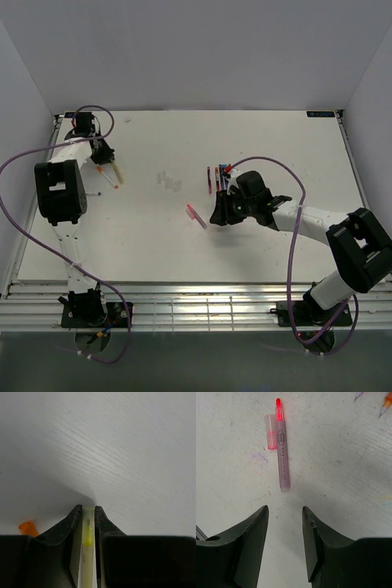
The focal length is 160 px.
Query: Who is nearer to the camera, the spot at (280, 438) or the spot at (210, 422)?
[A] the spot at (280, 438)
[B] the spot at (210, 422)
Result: [A]
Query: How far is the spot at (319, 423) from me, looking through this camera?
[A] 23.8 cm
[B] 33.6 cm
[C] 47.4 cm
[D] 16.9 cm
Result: [D]
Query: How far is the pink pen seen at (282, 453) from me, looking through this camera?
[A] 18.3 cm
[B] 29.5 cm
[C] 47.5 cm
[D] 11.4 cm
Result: [A]
